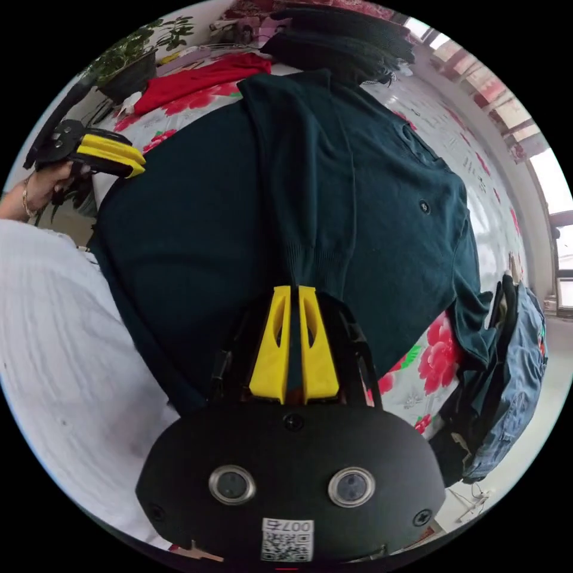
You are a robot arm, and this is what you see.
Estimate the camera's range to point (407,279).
about 9.9 inches
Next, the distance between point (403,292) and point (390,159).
about 10.7 inches
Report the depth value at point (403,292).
about 9.9 inches
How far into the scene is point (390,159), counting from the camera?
about 9.4 inches
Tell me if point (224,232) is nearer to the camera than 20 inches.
yes
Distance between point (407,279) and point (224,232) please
about 12.3 inches
